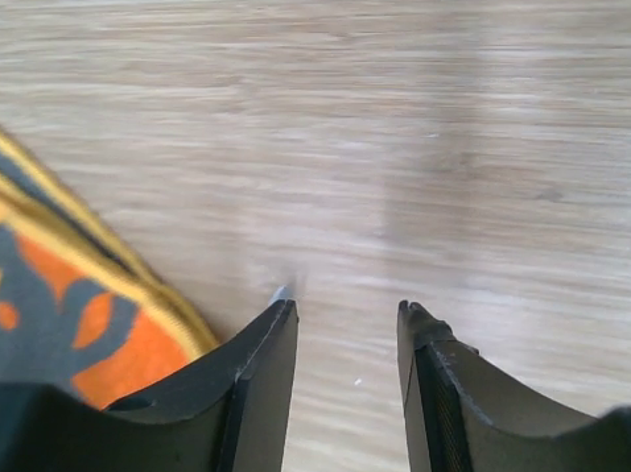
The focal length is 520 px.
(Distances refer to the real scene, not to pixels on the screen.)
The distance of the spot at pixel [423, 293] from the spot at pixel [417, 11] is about eleven centimetres.
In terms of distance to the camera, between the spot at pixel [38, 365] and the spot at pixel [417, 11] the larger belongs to the spot at pixel [38, 365].
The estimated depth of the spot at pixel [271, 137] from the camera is twenty-four centimetres.
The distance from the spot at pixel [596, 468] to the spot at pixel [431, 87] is eighteen centimetres.
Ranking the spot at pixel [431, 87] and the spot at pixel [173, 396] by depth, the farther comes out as the spot at pixel [431, 87].
